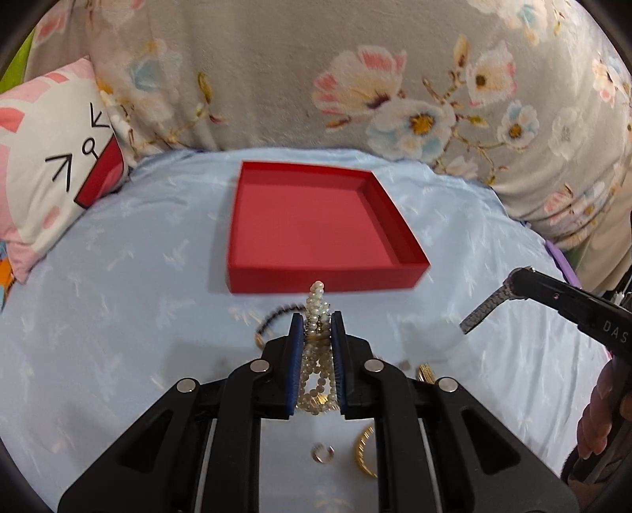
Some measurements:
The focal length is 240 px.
I'm trying to figure out if the floral blanket near (355, 79) or the silver watch near (484, 311) is closer to the camera. Which?
A: the silver watch
B: the floral blanket

A

Tell me the distance between the empty red box near (311, 225) and the silver watch near (484, 311).
A: 87.0cm
B: 27.5cm
C: 154.6cm
D: 48.9cm

B

Guess how far the empty red box near (311, 225) is from the lens.
A: 16.2cm
B: 37.2cm
C: 24.5cm

B

Which is the far one, the spot at pixel (390, 160) or the spot at pixel (414, 211)?
A: the spot at pixel (390, 160)
B: the spot at pixel (414, 211)

A

Using depth, how far is the spot at pixel (183, 436) from the floral blanket near (355, 79)?
A: 113.6cm
B: 240.4cm
C: 53.7cm

C

Check if the spot at pixel (475, 254) is closer to camera than the spot at pixel (183, 436).
A: Yes
B: No

B

Along the viewing direction, how far away is the spot at pixel (179, 390)?
A: 1.6cm
B: 6.3cm
C: 0.8cm
D: 3.2cm

B

